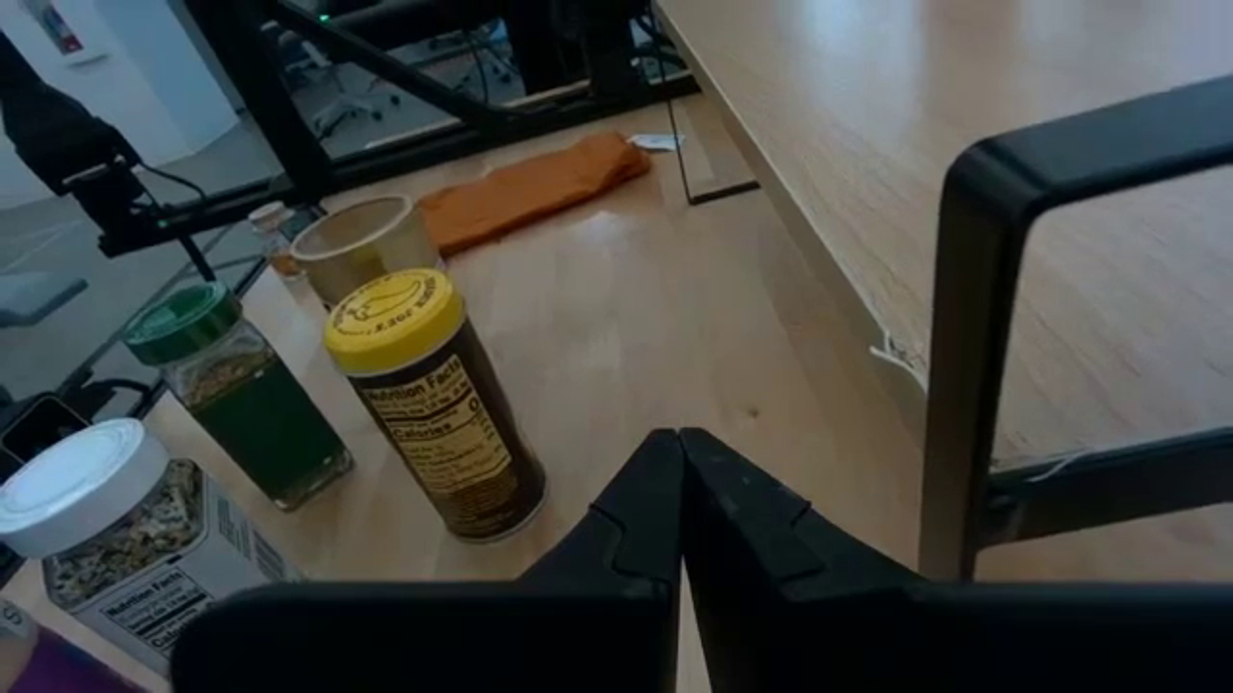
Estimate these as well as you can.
Set the gripper width for the yellow-lidded jar located at (405, 347): how wide is it, in centimeters? Leave out the unit.
4.5
Give the depth of the yellow-lidded jar located at (405, 347) relative to the camera. Use centimeters. Leave out the unit.
20.8
dist the white-lidded jar located at (139, 536) to the yellow-lidded jar located at (405, 347), in centimeters? Leave out the unit.
9.7
Give the true size of the yellow-lidded jar located at (405, 347) along its longest axis. Use centimeters. Leave out the unit.
11.7
What's the z-distance of the white-lidded jar located at (139, 536) from the camera, in centimeters? Leave out the unit.
18.9
